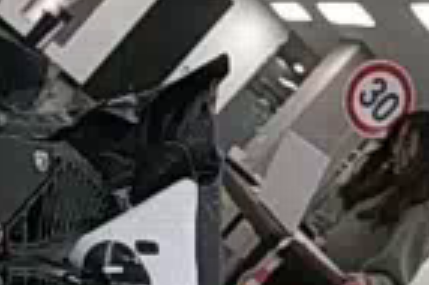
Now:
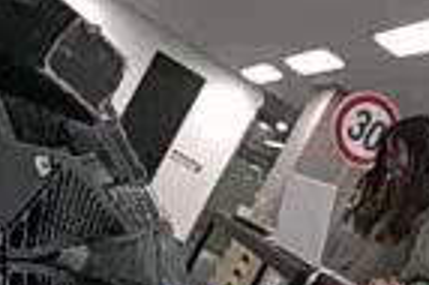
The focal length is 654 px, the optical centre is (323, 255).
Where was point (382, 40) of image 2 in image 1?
[418, 11]
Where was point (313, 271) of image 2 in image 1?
[287, 236]
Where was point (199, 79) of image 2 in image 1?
[227, 1]
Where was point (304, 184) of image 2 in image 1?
[299, 146]
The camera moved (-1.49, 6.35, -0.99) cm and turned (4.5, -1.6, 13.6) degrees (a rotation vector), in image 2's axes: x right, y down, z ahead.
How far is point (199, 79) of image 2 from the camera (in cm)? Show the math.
Same point in image 1: (227, 1)
Lens distortion: small
Corrected for the turn = (227, 1) rotated by (-4.5, 1.6, -13.6) degrees = (198, 85)
Shift in y = 85 - 79 = 6 px, too small to triangulate
Depth ≈ 709.1 cm
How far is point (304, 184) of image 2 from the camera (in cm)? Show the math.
Same point in image 1: (299, 146)
Lens distortion: small
Corrected for the turn = (299, 146) rotated by (-4.5, 1.6, -13.6) degrees = (299, 204)
Shift in y = 204 - 184 = 20 px
Pixels from centre = 204 - 255 = -51 px
Depth = (focal length × move down - pixels from centre × move ahead) / shift = (654 × 6.35 - (-51) × (-0.99)) / 20 = (4152.9 - 50.49) / 20 = 4102.41 / 20 = 205.1 cm
